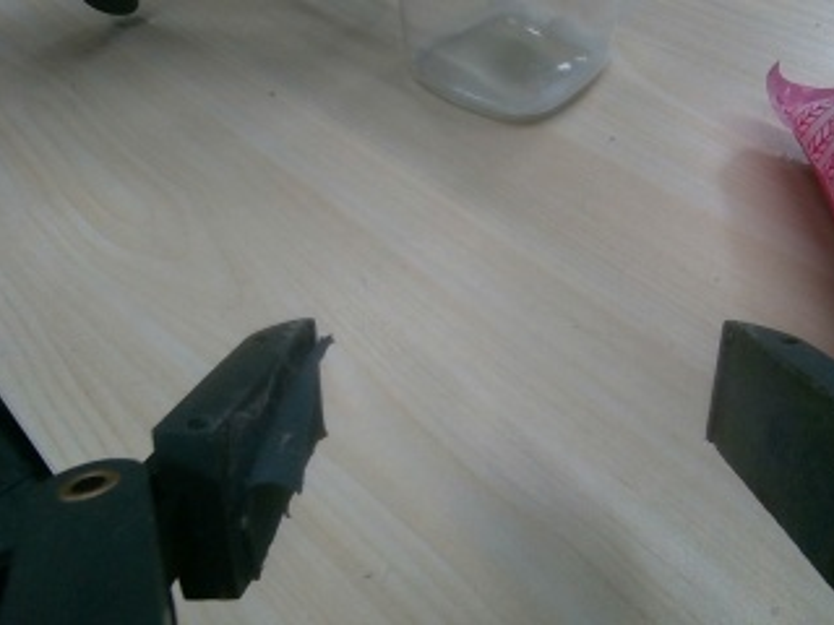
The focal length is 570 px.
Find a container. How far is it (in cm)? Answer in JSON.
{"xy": [506, 55], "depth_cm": 24.1}
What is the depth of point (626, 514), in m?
0.14
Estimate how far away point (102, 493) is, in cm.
6.0
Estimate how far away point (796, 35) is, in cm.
24.6
